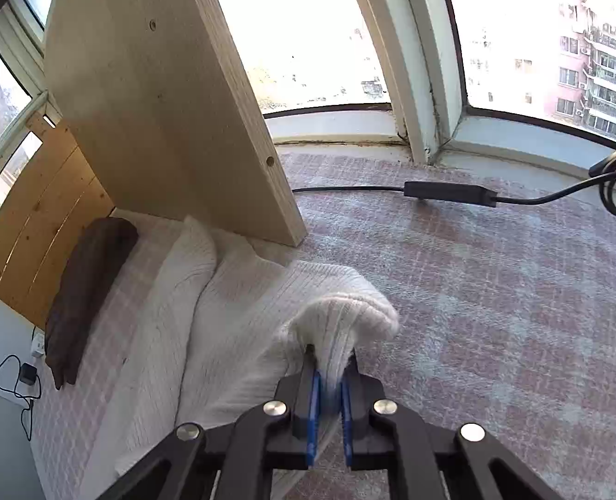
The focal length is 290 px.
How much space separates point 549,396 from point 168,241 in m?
0.408

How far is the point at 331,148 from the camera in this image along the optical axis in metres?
0.310

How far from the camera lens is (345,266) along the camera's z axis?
0.637 feet

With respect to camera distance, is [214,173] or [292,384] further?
[214,173]

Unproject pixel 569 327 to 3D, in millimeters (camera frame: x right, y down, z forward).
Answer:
(157, 42, 112)

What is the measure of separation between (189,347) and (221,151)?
6.16 inches

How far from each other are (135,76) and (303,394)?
0.280 metres

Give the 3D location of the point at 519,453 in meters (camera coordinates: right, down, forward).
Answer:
(0.111, 0.104, 0.089)

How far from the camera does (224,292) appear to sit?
0.230 m

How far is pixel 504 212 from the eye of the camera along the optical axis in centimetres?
17.7

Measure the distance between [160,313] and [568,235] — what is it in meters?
0.323

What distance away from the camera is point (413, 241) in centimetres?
19.6

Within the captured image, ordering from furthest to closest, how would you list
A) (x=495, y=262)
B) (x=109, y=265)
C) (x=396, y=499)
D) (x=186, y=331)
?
(x=109, y=265), (x=186, y=331), (x=495, y=262), (x=396, y=499)

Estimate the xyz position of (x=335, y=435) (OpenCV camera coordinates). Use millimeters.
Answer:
(14, 103, 134)

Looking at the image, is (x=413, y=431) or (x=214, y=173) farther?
(x=214, y=173)

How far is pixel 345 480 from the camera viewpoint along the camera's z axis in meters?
0.117

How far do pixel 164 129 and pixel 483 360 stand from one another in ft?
0.982

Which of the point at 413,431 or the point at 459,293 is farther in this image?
the point at 459,293

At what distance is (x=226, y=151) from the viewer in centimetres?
19.8

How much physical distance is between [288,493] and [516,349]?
16.0 centimetres

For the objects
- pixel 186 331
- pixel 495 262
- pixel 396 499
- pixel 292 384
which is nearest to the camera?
pixel 396 499

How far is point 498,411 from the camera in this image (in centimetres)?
10.9

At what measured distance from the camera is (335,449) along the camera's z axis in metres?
0.129
